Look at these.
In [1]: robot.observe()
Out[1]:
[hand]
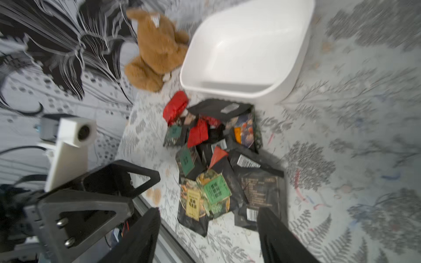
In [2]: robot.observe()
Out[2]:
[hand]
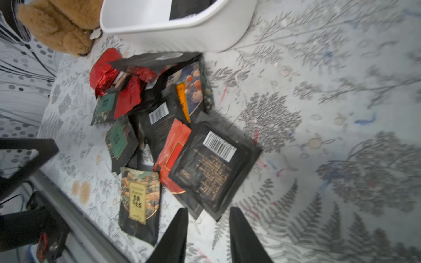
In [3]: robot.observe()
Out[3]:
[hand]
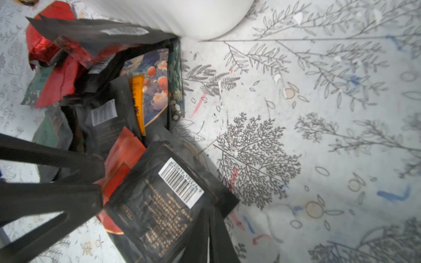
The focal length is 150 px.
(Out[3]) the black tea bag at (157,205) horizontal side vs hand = left
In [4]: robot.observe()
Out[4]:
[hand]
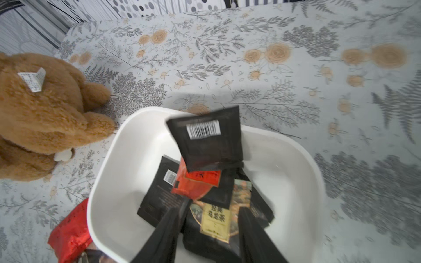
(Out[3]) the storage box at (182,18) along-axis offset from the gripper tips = 69 millimeters
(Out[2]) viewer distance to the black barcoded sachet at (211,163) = 164 millimeters
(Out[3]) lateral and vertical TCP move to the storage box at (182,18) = left: 20 millimeters; up: 109 millimeters
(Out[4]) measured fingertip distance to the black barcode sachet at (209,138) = 90 millimeters
